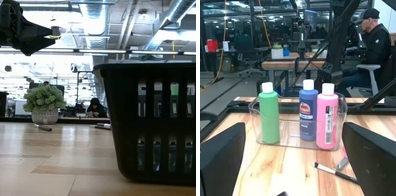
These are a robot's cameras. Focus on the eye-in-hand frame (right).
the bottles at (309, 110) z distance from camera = 0.491 meters
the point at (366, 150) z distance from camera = 0.086 meters
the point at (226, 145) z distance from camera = 0.073 meters
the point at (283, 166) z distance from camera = 0.424 meters
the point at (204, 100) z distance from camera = 3.230 meters
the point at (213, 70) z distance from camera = 4.483 meters
